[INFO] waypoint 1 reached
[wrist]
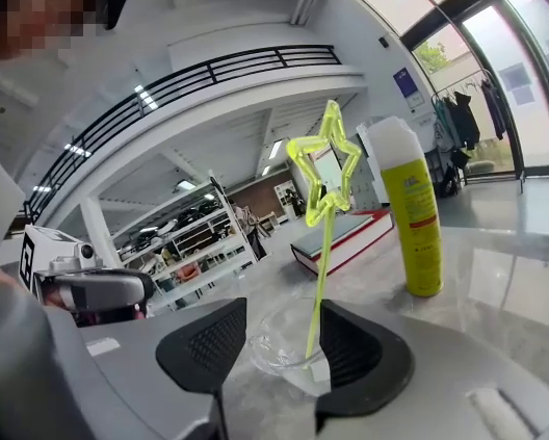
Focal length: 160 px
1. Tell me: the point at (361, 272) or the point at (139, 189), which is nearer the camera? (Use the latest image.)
the point at (361, 272)
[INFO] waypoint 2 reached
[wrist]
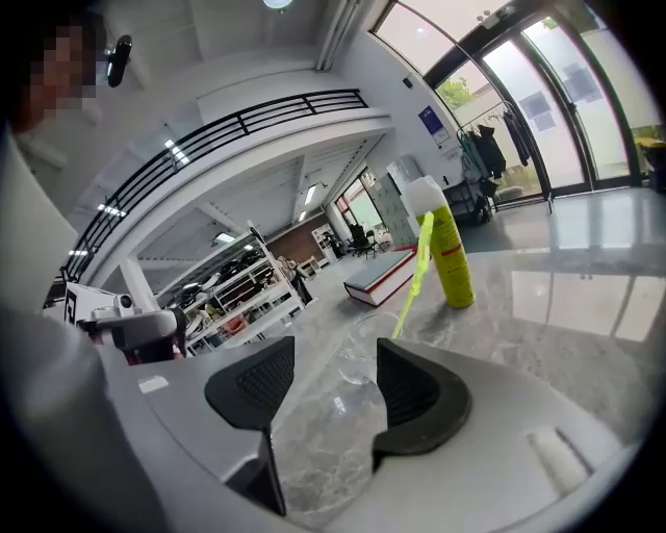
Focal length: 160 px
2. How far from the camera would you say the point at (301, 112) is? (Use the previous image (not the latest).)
approximately 3.30 metres
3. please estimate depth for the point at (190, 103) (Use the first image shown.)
approximately 1.75 metres
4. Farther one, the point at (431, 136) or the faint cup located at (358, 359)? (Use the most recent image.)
the point at (431, 136)
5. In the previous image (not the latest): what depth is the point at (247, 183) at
approximately 5.71 metres
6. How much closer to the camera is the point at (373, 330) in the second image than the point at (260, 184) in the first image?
5.44 metres
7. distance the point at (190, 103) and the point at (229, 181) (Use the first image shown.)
approximately 3.55 metres
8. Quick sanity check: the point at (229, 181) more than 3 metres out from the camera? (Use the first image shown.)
yes
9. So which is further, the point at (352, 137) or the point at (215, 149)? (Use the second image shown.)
the point at (352, 137)
